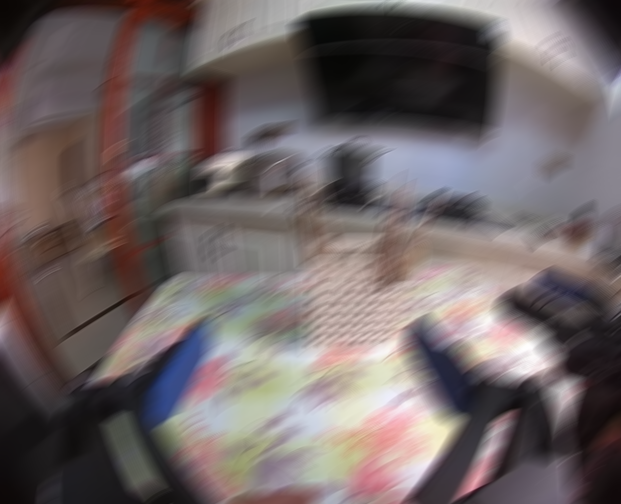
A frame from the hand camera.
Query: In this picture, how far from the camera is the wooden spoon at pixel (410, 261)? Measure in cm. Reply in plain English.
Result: Close to 29.8 centimeters.
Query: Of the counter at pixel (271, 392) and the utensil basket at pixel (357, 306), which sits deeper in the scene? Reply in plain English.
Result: That's the utensil basket.
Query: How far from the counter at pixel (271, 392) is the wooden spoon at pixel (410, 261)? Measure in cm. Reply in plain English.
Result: The distance is about 24.7 centimeters.
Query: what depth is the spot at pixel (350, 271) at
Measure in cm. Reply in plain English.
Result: The spot at pixel (350, 271) sits about 28.9 centimeters away.
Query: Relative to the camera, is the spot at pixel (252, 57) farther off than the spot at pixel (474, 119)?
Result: Yes
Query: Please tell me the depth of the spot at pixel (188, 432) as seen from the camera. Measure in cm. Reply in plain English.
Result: About 19.1 centimeters from the camera.
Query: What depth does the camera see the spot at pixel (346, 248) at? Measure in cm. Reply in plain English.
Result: 35.8 centimeters or so.
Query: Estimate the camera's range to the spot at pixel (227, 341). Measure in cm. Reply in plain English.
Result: Its depth is about 35.0 centimeters.
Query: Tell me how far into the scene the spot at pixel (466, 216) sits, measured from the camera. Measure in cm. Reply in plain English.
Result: It's about 78.5 centimeters away.
